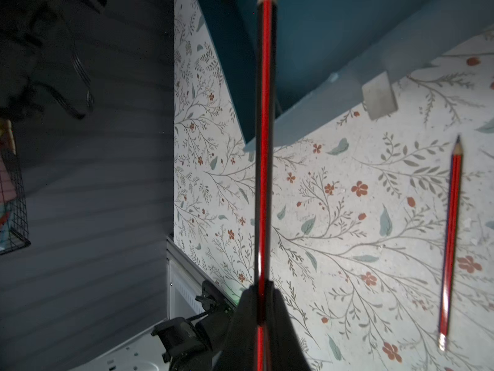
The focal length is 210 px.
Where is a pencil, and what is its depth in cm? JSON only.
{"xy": [457, 153], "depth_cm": 17.4}
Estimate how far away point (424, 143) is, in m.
0.190
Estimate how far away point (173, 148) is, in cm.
57.9
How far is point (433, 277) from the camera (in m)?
0.195
